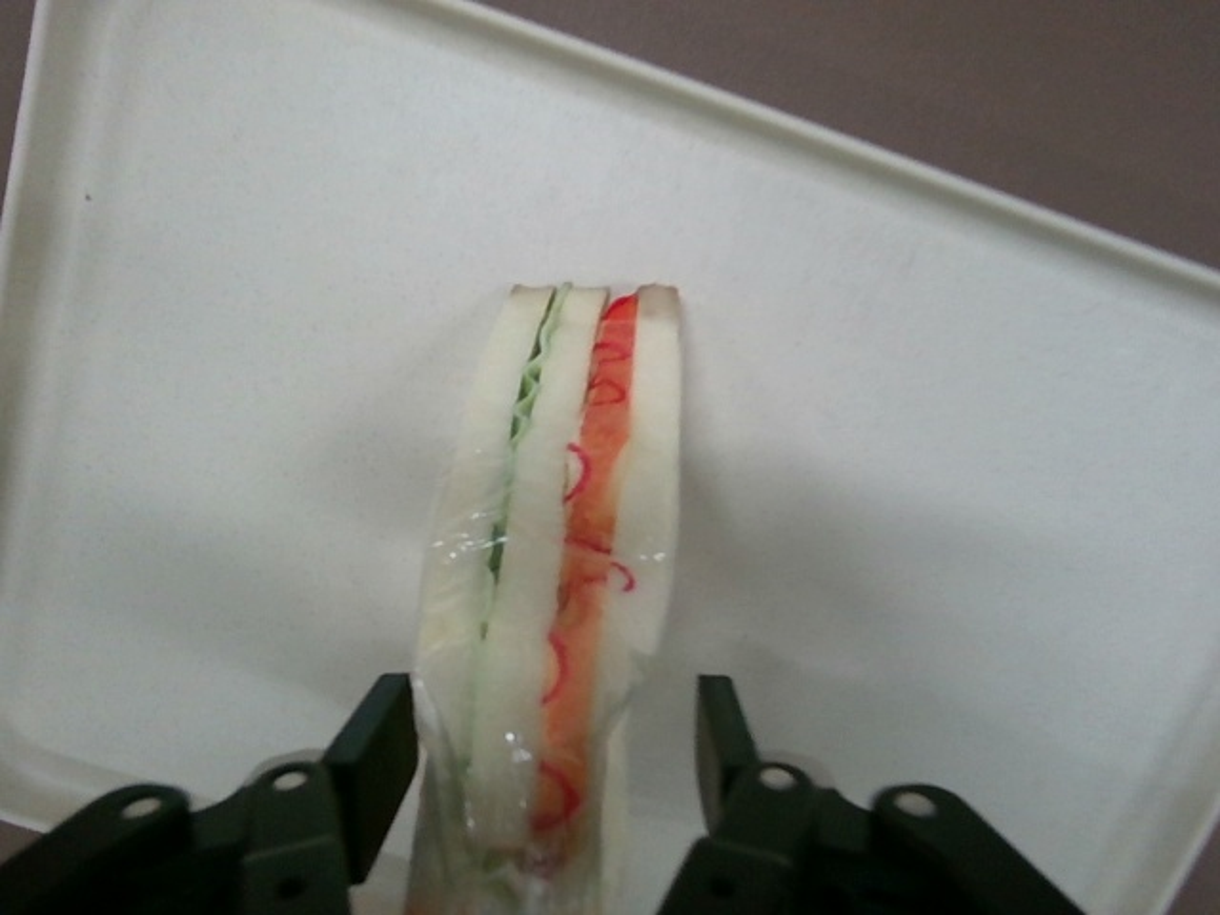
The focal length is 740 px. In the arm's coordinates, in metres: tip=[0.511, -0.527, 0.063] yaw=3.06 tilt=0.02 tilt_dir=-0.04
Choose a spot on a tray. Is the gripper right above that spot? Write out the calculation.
Tray: pixel (917, 477)
Where the gripper would land: (560, 704)
Offset right in the picture ≈ 0.099 m
Offset up in the picture ≈ 0.040 m
Picture right, in the arm's axes = (cos(yaw), sin(yaw)) = (cos(3.06), sin(3.06)) = (-0.997, 0.082)
Picture up, in the arm's axes = (-sin(yaw), cos(yaw)) = (-0.082, -0.997)
Move = offset right × picture right + offset up × picture up = 0.099 × (-0.997, 0.082) + 0.040 × (-0.082, -0.997) = (-0.102, -0.032) m
Goal = tip + move = (0.511, -0.527) + (-0.102, -0.032) = (0.409, -0.559) m
Length of the move = √((-0.102)² + (-0.032)²) = 0.107 m
Lined up (within 0.02 m)? 0.107 ≥ 0.02, so no
